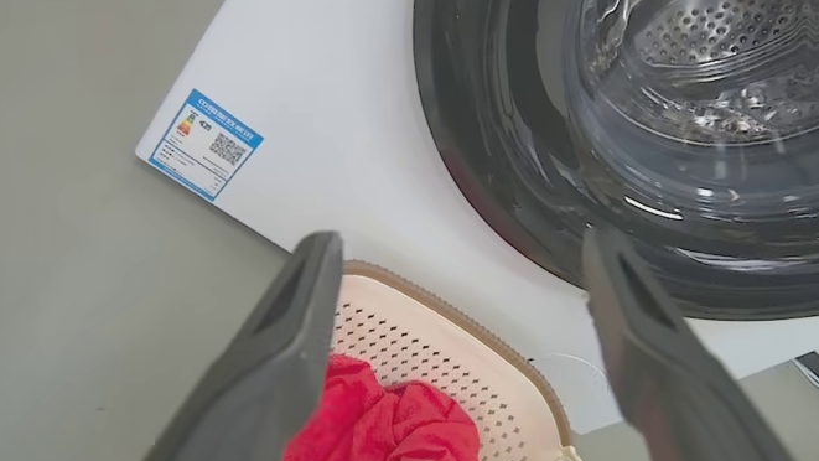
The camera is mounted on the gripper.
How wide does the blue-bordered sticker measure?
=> Roughly 7.1cm
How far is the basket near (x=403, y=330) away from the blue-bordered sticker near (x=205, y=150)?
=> Roughly 25.6cm
